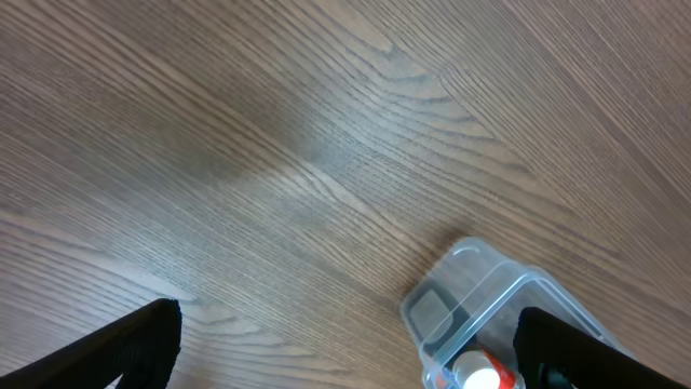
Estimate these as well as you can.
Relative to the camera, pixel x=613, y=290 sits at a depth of 42.7 cm.
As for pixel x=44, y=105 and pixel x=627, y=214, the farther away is pixel x=627, y=214.
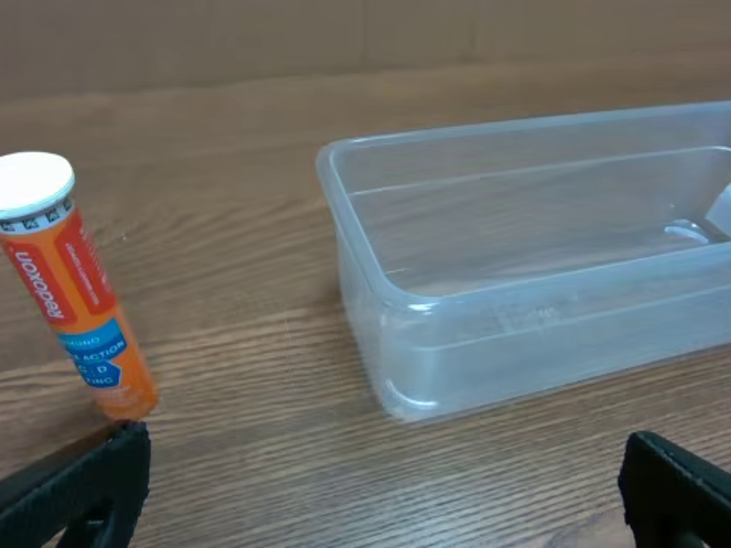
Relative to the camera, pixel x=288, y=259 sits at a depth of 34.8 cm.
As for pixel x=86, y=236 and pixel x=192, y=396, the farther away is pixel x=192, y=396.
